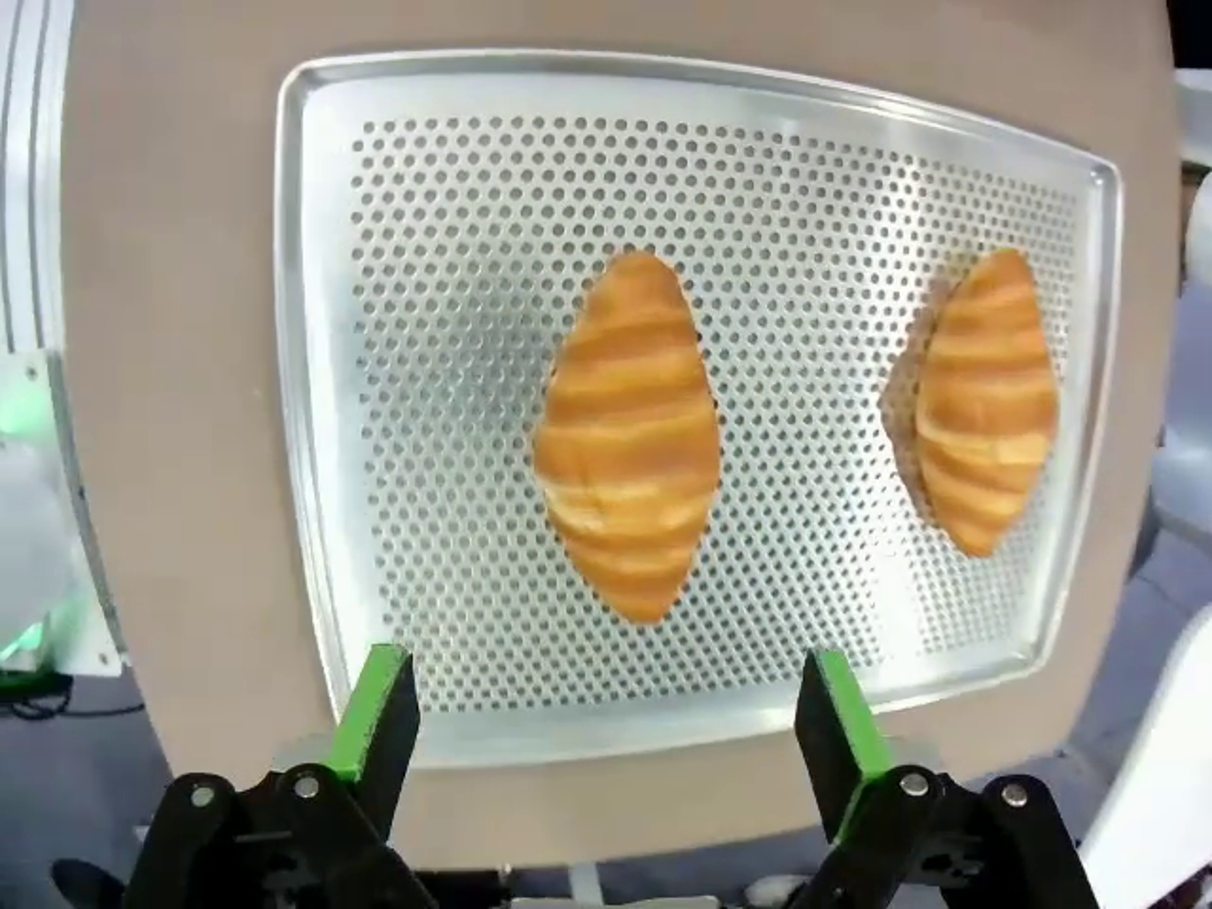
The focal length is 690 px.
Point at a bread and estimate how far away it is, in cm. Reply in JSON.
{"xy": [629, 434], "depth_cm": 23.5}
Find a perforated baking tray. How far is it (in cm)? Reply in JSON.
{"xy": [461, 188], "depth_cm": 24.2}
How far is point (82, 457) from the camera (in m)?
0.245
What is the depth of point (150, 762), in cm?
129.4
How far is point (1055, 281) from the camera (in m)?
0.295
